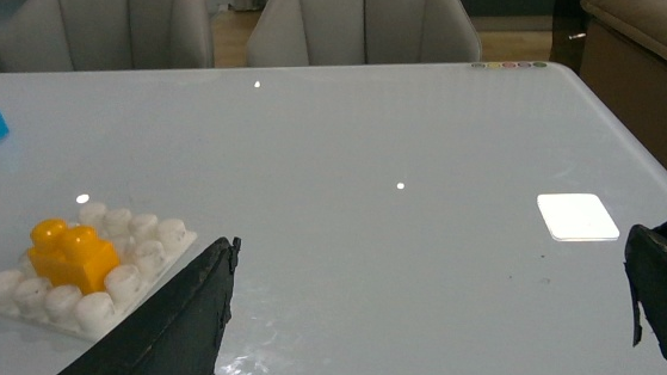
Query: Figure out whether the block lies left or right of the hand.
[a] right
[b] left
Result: b
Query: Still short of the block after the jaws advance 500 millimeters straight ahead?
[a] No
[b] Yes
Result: a
